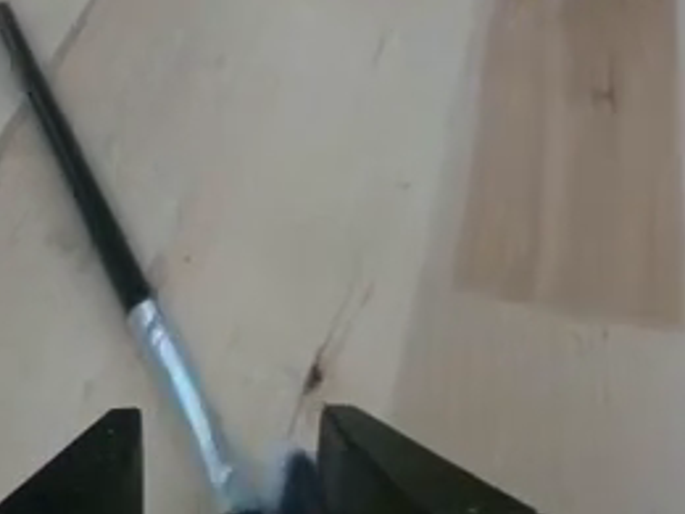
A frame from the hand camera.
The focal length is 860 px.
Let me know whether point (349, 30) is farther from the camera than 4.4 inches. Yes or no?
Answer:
yes
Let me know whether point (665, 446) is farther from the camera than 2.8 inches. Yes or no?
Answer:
yes
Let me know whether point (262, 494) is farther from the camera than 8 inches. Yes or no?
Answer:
no
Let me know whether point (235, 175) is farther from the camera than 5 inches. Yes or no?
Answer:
yes
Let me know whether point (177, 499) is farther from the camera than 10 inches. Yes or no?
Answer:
no
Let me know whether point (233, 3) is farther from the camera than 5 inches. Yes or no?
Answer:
yes
